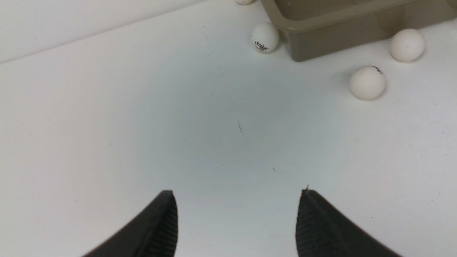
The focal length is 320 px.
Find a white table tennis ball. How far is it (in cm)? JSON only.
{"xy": [367, 82], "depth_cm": 37.3}
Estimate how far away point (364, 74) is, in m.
0.374
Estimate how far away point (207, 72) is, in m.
0.458
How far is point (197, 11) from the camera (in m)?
0.530
